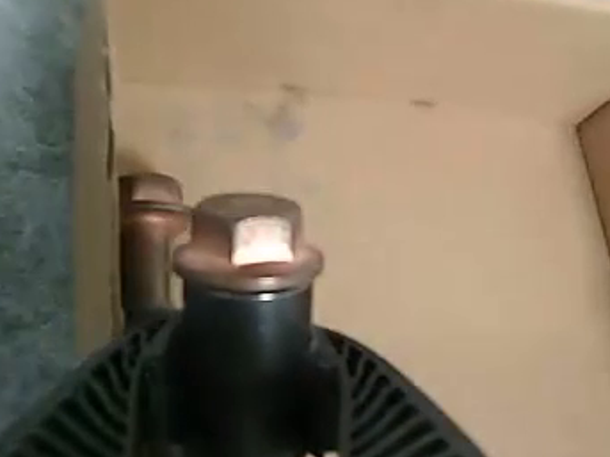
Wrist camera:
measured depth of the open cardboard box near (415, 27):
198 millimetres.
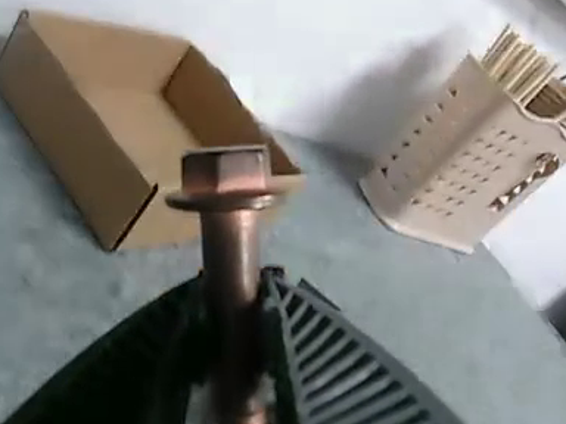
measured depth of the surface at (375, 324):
486 millimetres.
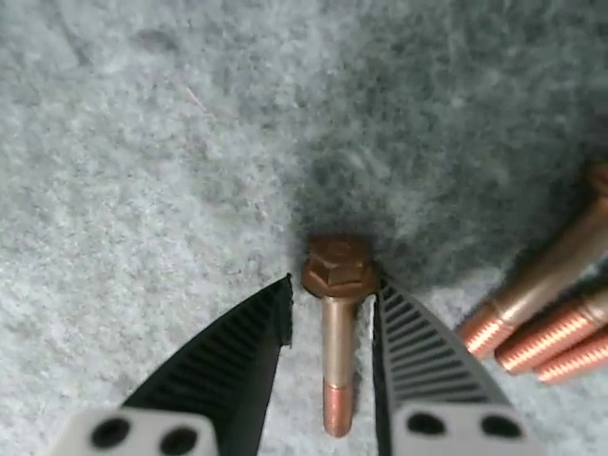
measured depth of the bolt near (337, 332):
134 millimetres.
